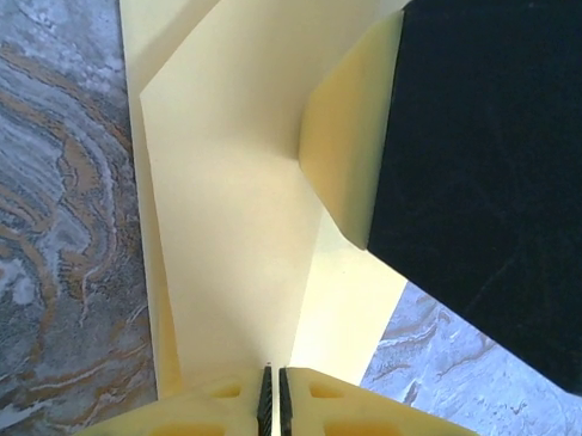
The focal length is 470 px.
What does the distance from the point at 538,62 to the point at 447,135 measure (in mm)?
13

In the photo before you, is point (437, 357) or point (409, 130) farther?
point (437, 357)

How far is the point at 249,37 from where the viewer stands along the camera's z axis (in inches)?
4.00

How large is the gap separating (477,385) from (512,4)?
16.1 cm

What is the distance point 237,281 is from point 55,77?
0.054 meters

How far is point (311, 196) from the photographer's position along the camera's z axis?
116mm

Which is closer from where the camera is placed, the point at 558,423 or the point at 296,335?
the point at 296,335

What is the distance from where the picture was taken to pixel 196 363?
0.100 m

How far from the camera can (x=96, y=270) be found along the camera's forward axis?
8.5cm

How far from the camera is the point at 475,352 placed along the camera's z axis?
18.0 centimetres

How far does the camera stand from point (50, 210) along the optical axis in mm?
79

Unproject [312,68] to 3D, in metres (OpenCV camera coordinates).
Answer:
(0.005, -0.036, 0.114)

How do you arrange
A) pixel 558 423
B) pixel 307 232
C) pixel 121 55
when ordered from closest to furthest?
pixel 121 55 → pixel 307 232 → pixel 558 423

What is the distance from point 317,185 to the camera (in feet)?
0.302

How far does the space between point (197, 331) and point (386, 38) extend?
0.068 metres

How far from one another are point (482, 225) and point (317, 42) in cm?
7.1

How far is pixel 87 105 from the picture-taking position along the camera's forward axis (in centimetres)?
8.2

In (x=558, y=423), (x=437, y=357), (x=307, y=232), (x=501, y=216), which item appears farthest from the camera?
(x=558, y=423)

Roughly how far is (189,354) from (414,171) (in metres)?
0.062

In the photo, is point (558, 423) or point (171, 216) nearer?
point (171, 216)

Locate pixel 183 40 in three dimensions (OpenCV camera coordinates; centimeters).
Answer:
(-2.1, -3.5, 9.2)

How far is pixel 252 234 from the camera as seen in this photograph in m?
0.106

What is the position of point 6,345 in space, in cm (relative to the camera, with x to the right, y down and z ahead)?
(-4.8, 2.2, 7.6)
